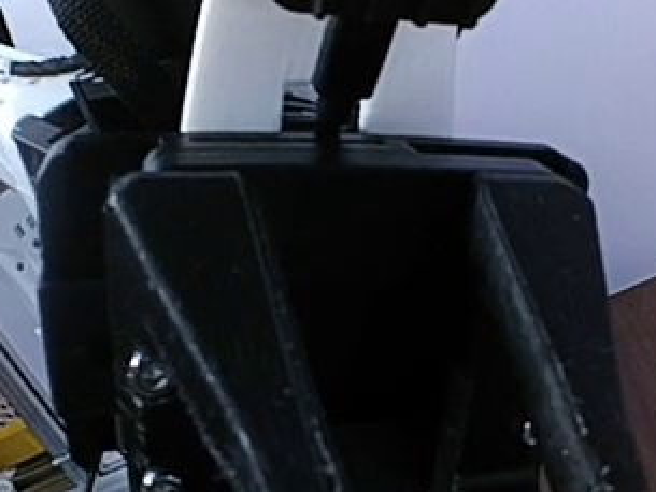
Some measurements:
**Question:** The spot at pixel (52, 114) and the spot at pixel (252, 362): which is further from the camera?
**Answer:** The spot at pixel (52, 114), I'd say.

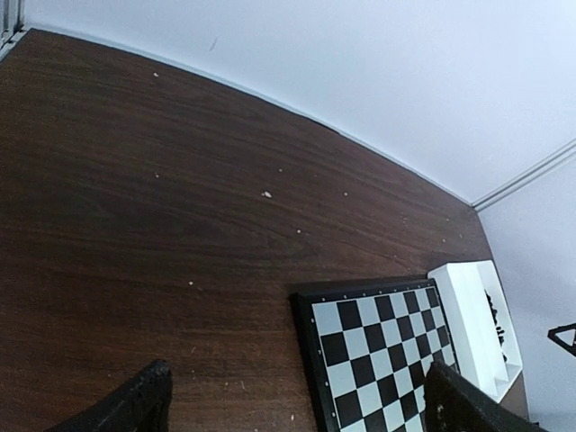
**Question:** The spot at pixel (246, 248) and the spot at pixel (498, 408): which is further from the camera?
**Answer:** The spot at pixel (246, 248), I'd say.

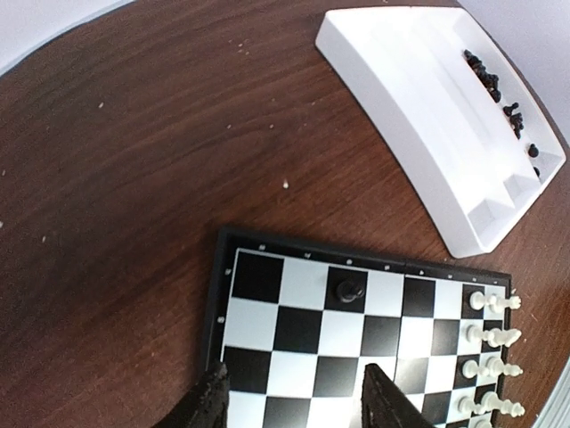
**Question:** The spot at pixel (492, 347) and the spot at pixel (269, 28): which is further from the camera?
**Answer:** The spot at pixel (269, 28), I'd say.

